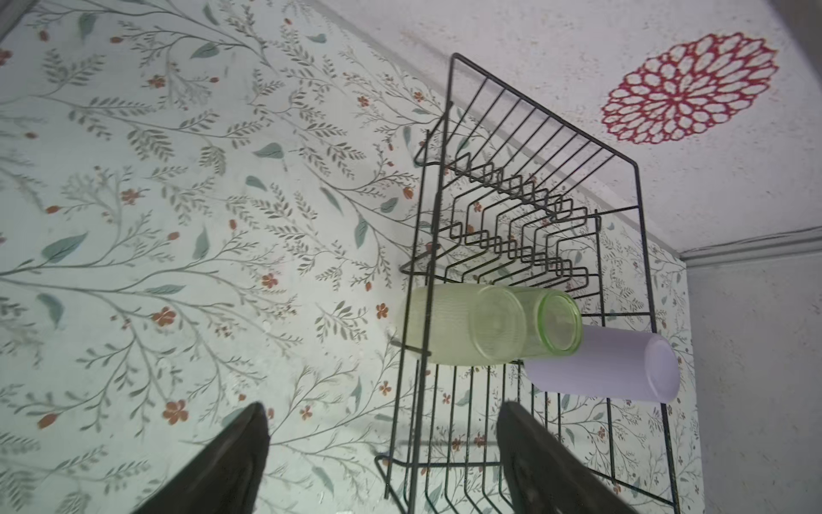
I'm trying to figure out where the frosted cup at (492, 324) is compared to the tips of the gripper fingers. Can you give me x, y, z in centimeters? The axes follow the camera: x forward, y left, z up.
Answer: [13.0, -8.4, 0.0]
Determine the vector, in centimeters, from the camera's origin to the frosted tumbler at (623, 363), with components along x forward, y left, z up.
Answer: [28.4, -23.6, -10.0]
